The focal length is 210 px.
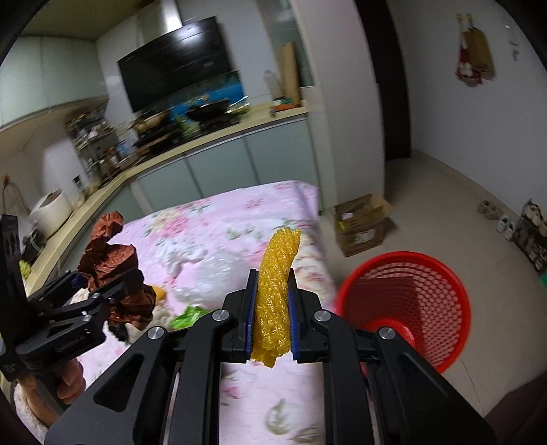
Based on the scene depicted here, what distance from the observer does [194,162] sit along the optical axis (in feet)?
3.727

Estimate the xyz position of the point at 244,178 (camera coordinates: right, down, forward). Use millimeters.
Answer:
(-164, -279, 1246)

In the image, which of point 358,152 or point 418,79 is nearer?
point 358,152

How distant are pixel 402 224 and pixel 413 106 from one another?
4.657 feet

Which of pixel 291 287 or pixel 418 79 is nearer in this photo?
pixel 291 287

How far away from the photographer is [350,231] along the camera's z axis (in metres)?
1.045

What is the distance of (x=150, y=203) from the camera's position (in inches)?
48.04

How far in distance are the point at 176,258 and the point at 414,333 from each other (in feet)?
1.624

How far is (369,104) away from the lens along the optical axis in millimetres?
821

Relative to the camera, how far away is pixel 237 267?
263 mm

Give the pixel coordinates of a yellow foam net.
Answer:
(275,294)

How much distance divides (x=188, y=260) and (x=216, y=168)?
912 millimetres

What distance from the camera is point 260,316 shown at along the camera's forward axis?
88 mm

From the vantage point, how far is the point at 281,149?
1179 mm

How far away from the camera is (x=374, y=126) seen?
88.9 cm

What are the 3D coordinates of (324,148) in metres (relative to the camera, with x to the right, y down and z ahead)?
(0.274, -0.397, 1.023)

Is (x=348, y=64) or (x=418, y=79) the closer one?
(x=348, y=64)

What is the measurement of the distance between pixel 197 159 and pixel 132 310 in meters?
1.127
